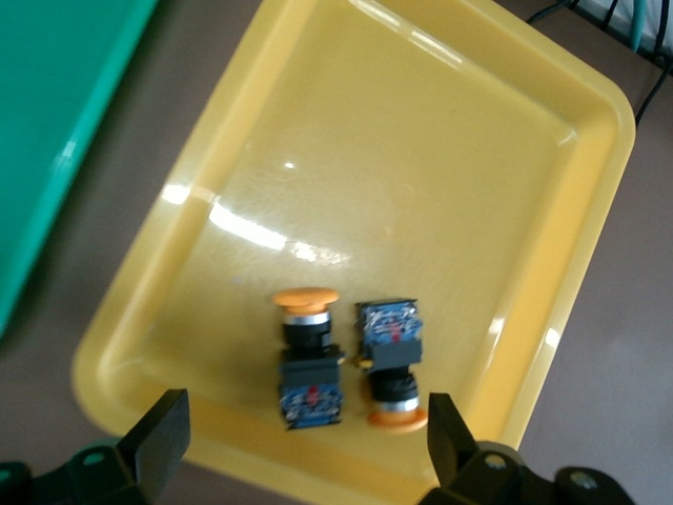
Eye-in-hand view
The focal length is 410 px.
Depth estimate for the green tray @ (66, 49), please. Use cm. Number only.
Answer:
23.4
State the up/down offset of the green tray @ (66, 49) from the gripper's pointing line in the gripper frame. Use cm. Number only. Positive means down.
Answer:
-16.9
Would you say the green tray @ (66, 49) is left or right of the gripper?
Answer:
left
